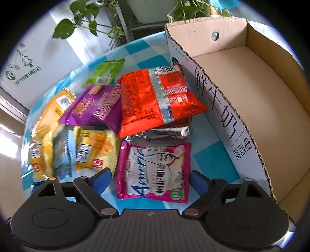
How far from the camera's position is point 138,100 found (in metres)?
0.148

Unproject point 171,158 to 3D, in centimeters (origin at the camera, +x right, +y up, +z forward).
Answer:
(2.3, -2.9, 16.0)

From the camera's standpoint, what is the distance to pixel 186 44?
0.663ft

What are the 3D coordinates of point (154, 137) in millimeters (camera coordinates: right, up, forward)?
(5, -6, 172)

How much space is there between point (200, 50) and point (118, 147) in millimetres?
218

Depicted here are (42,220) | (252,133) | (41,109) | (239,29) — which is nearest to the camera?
(42,220)

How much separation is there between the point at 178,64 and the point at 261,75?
16.2cm

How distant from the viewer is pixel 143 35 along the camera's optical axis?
512 millimetres

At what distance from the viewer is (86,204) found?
62 mm

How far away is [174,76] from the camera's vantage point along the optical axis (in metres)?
0.162

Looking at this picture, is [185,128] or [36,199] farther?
[185,128]

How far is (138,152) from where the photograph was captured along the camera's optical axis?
6.73 inches

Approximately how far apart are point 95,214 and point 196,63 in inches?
6.40

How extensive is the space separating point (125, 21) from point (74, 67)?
11.83 inches

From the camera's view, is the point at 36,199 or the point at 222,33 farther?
the point at 222,33

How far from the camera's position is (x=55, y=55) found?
29.0cm

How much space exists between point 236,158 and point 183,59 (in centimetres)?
13.9

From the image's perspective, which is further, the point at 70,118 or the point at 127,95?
the point at 70,118

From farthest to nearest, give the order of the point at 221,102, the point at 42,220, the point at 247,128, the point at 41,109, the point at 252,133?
1. the point at 41,109
2. the point at 252,133
3. the point at 221,102
4. the point at 247,128
5. the point at 42,220

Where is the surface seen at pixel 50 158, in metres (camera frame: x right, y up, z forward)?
(-0.156, -0.040, 0.181)

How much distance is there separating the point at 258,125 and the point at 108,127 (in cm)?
20.4

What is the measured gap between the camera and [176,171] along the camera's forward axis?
0.499 feet

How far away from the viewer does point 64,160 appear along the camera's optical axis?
0.169 metres
